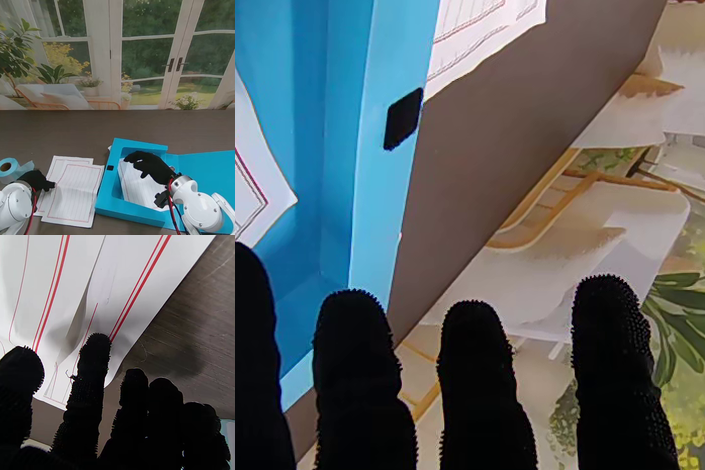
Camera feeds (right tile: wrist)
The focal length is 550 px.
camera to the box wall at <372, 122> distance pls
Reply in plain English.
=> Somewhere near 235 mm.
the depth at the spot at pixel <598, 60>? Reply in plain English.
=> The depth is 718 mm.
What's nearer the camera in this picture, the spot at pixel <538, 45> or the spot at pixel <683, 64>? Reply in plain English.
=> The spot at pixel <538, 45>.
